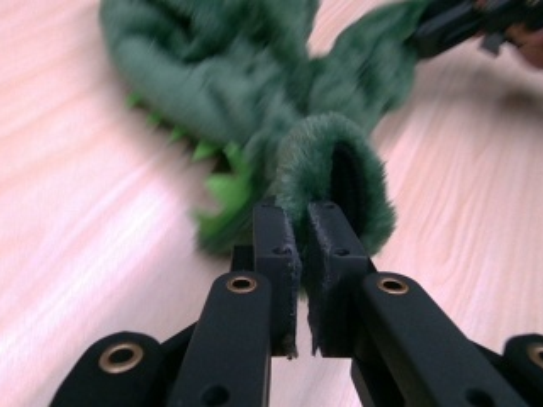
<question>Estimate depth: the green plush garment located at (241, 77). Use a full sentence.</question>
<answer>In this image, the depth of the green plush garment located at (241, 77) is roughly 19.1 cm.</answer>
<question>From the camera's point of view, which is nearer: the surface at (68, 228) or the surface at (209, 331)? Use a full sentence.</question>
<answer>Between the surface at (68, 228) and the surface at (209, 331), the lens is nearest to the surface at (209, 331).</answer>
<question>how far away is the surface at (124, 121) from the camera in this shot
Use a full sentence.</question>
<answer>The distance from the camera to the surface at (124, 121) is 20.0 cm.</answer>
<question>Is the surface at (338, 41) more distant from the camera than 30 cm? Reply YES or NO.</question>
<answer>NO</answer>
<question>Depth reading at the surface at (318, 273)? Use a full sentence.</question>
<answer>As far as I can tell, the surface at (318, 273) is 8.6 cm from the camera.</answer>
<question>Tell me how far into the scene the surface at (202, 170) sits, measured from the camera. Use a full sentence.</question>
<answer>Along the camera's viewing axis, the surface at (202, 170) is 19.5 cm out.</answer>
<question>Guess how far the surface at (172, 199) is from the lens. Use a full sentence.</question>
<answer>The surface at (172, 199) lies at roughly 18.1 cm from the camera.</answer>
